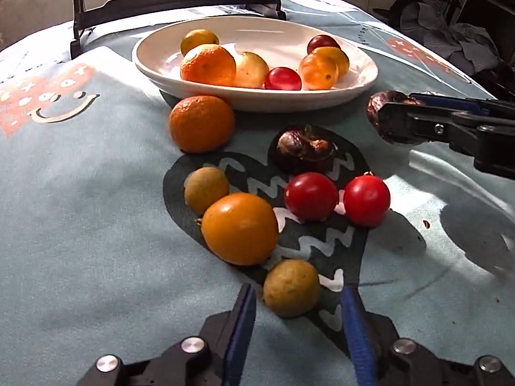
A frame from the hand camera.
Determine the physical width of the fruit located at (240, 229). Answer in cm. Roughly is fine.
4
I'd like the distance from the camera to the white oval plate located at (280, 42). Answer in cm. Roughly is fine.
34
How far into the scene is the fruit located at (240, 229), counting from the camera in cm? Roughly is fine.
13
